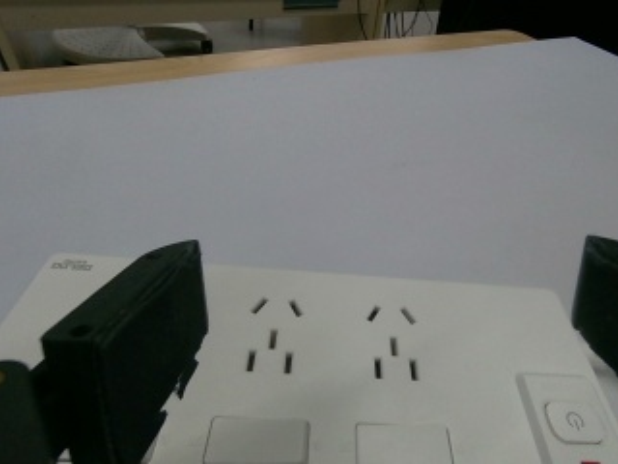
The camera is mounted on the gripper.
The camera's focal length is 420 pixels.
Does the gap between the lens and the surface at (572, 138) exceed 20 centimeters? yep
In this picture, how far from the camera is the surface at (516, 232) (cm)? Looks like 23.8 centimeters.
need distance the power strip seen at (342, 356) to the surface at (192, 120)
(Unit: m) Looks like 0.224 meters.
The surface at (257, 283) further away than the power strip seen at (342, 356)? yep
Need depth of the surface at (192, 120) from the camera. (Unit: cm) The depth is 30.9 centimeters.
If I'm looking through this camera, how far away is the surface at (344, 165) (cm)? Around 27.9 centimeters.
